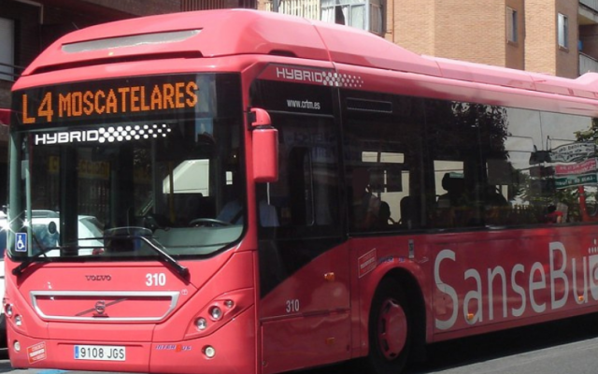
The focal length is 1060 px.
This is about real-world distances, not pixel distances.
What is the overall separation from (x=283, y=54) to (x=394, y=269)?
249 cm

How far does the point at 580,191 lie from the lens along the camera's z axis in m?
13.6

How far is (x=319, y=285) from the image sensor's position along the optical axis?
9.19m

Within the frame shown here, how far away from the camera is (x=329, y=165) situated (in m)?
9.55

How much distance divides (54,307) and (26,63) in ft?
48.2

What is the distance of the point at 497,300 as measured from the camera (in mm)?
11734

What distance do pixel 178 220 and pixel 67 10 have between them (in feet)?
52.0

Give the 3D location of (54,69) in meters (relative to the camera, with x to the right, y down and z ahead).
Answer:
(-2.17, -1.04, 9.42)

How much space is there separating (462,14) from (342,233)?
29.5m

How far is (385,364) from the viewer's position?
10219mm

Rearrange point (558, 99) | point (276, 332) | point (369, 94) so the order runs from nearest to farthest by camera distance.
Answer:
point (276, 332)
point (369, 94)
point (558, 99)

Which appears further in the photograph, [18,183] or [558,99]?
[558,99]

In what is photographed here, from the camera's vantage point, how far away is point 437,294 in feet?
35.6

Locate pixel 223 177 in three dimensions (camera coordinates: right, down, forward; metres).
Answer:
(-0.61, -0.08, 8.55)

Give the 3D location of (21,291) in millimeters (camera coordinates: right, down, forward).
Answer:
(-2383, 896, 9141)

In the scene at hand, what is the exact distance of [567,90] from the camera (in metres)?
13.9

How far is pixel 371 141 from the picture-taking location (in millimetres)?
10164

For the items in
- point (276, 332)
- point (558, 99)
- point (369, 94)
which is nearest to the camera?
point (276, 332)

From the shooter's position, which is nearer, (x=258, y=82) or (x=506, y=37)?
(x=258, y=82)

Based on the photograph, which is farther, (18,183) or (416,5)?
(416,5)

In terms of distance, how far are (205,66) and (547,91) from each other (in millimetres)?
6139

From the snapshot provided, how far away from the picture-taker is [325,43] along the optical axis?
988 cm

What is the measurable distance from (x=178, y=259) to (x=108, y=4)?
15574mm
